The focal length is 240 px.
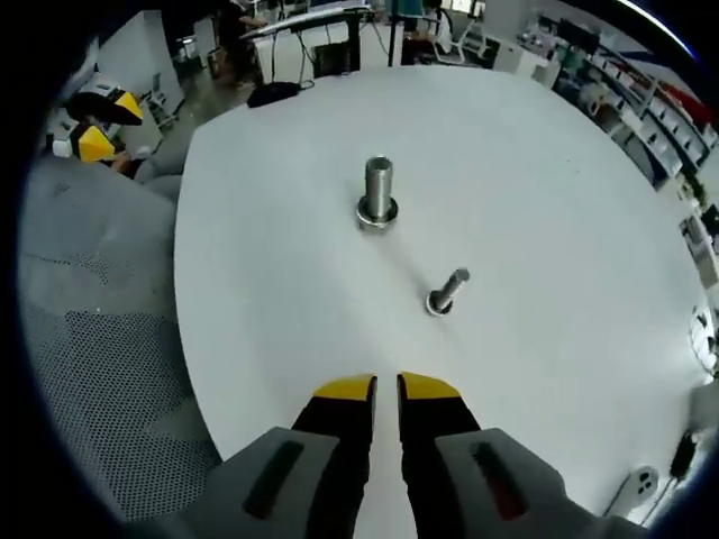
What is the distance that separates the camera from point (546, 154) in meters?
0.288

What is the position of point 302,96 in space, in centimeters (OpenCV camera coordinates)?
(-14.2, -34.0, 35.8)

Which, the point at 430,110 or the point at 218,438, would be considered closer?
the point at 218,438

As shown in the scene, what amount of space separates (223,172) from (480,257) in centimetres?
33.1

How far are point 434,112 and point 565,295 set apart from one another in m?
0.325

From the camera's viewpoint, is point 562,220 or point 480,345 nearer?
point 480,345

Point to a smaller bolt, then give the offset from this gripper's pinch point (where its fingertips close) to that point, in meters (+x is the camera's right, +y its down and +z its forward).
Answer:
[445, 291], offset (0.033, -0.042, 0.017)

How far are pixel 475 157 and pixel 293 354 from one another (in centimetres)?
29.9

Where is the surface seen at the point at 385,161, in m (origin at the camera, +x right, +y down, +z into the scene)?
(0.007, -0.077, 0.156)

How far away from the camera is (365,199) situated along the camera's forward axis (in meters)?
0.195

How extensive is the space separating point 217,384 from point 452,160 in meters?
0.338

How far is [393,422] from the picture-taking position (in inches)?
5.52

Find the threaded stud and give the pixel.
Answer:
(378,193)

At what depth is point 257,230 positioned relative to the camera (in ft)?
0.691

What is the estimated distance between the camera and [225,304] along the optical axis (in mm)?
177

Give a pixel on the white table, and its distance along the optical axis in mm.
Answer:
(281,281), 187 mm

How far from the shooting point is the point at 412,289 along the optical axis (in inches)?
7.28

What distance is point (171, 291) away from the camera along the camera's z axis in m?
0.186

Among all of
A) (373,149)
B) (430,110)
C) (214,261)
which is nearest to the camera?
(214,261)

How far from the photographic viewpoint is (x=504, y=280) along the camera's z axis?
188mm

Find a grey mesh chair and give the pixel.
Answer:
[90, 371]
